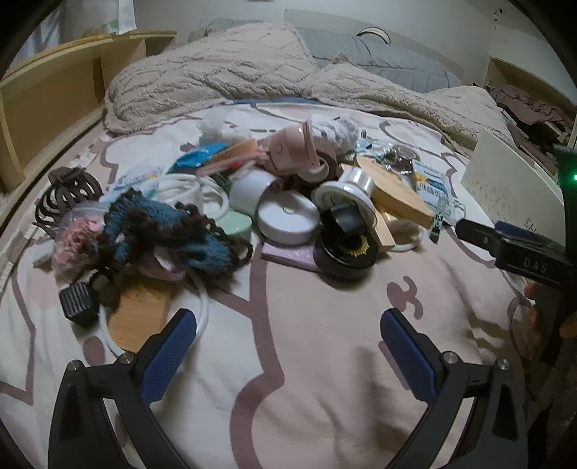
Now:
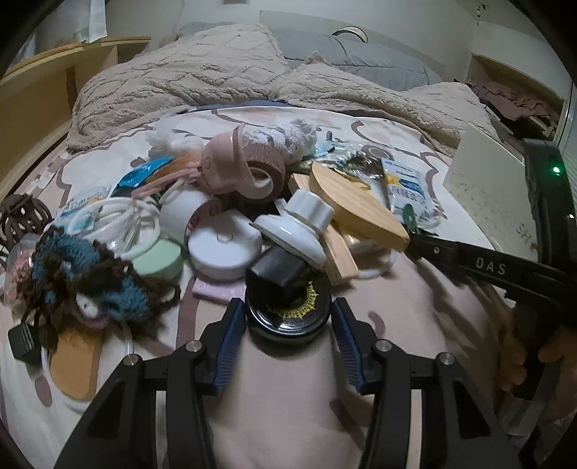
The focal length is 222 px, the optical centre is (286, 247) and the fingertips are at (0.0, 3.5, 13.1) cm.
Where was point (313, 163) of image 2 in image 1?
[357, 156]
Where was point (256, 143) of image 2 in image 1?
[314, 136]
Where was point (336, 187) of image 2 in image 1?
[377, 175]
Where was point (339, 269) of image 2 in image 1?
[380, 239]
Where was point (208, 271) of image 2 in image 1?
[276, 236]
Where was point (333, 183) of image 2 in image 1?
[375, 172]
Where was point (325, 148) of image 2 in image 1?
[364, 145]
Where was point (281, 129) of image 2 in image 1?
[331, 126]
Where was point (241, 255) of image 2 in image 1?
[307, 223]
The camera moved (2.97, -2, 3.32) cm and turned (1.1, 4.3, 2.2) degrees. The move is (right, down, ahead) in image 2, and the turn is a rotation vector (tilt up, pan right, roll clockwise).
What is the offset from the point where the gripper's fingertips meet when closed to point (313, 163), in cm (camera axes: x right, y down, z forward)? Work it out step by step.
Same point in image 1: (357, 156)
Lens distortion: too large to triangulate
Depth ≈ 16.9 cm
Right of the camera ≈ 2.2 cm
Down from the camera ≈ -6.7 cm
From the fingertips = (right, down, depth) − fingertips = (2.2, -6.7, 16.9) − (0.0, 3.5, 13.1) = (2.2, -10.2, 3.8) cm
Between the fingers? no
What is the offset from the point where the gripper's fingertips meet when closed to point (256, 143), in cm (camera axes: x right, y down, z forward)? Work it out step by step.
Same point in image 1: (314, 136)
Lens distortion: too large to triangulate
Depth ≈ 15.3 cm
Right of the camera ≈ -2.3 cm
Down from the camera ≈ -7.8 cm
From the fingertips = (right, down, depth) − fingertips = (-2.3, -7.8, 15.3) − (0.0, 3.5, 13.1) = (-2.3, -11.3, 2.2) cm
Between the fingers? no
